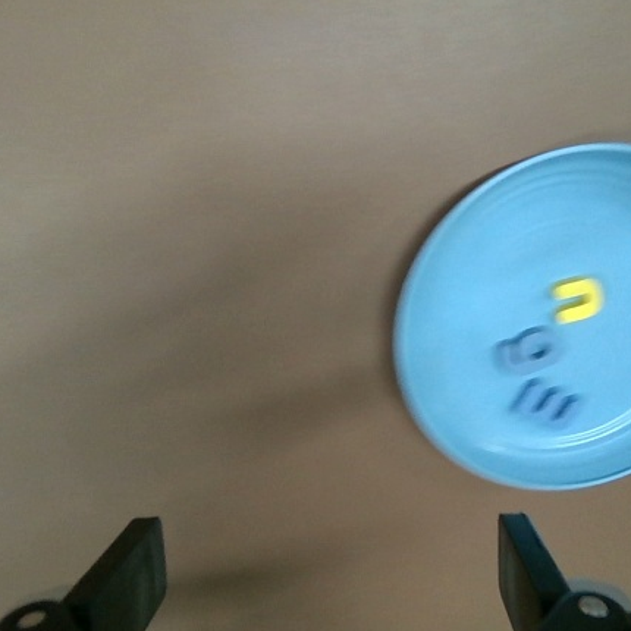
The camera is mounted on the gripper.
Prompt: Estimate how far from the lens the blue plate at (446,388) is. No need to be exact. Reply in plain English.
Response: Close to 0.33 m.

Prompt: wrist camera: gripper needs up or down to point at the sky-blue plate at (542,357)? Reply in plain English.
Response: Go up.

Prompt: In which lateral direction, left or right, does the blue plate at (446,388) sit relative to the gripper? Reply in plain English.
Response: Right, as far as I can tell.

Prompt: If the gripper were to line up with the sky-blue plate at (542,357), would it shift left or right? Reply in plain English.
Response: Right!

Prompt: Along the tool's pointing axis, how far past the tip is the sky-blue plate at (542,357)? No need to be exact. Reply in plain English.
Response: Something like 0.17 m.

